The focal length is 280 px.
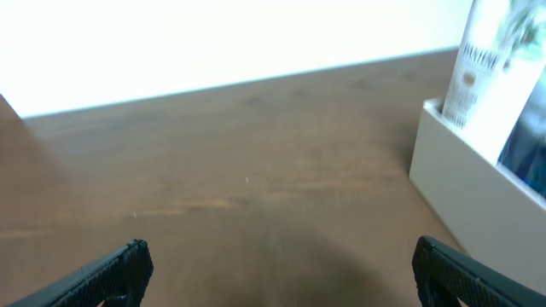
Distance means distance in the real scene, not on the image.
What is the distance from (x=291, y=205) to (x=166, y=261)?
0.447ft

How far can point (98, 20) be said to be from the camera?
51.4cm

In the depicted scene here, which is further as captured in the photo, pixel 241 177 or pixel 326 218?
pixel 241 177

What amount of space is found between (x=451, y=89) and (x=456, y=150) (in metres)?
0.048

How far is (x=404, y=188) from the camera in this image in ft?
0.971

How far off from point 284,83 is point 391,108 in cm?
21.8

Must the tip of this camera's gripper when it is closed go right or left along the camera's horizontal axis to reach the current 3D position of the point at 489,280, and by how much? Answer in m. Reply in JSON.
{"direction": "right", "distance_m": 0.051}

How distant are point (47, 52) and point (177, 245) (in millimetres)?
529

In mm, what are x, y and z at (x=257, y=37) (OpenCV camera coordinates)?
(-35, -230, 543)

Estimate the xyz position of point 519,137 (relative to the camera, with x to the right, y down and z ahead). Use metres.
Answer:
(0.185, -0.012, 0.208)

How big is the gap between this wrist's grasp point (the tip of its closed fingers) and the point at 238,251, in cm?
18.4

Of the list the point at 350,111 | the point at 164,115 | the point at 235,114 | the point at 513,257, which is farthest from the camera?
the point at 164,115

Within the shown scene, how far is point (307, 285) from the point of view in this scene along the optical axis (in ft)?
0.756

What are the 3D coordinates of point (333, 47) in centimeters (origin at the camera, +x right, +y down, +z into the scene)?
(11.9, -21.7, 56.1)

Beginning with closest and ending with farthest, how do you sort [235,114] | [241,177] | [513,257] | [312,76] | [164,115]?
[513,257], [241,177], [235,114], [164,115], [312,76]

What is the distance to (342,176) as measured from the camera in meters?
0.325

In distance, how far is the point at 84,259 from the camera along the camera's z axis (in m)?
0.286

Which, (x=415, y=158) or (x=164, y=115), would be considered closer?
(x=415, y=158)

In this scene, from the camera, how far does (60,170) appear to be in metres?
0.429

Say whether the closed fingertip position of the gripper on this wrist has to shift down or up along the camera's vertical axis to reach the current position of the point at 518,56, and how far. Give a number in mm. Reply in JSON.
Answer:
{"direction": "up", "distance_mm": 93}

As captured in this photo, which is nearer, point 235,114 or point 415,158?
point 415,158

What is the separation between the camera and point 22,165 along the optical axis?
0.458m

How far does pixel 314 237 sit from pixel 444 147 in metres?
0.139

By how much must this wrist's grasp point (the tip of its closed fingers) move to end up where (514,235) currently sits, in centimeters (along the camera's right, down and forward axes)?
(15.2, 1.8, 7.7)

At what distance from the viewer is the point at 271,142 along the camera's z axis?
0.401 m

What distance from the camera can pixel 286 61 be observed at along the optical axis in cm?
57.5

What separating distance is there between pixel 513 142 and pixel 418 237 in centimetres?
10.7
